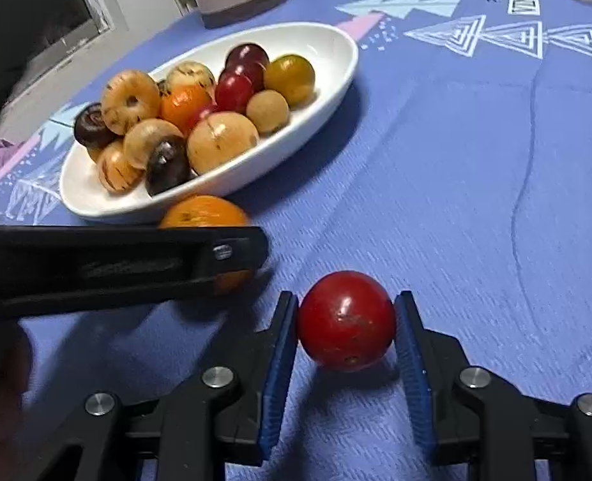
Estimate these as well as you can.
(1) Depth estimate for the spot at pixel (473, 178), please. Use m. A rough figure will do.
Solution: 0.18
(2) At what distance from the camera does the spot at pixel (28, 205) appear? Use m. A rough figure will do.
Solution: 0.35
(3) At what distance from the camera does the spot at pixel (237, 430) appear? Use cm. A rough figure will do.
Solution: 7
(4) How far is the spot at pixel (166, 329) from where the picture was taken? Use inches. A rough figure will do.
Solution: 7
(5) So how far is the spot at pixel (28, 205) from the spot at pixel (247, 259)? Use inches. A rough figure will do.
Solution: 13
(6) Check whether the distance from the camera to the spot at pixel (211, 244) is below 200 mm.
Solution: Yes.
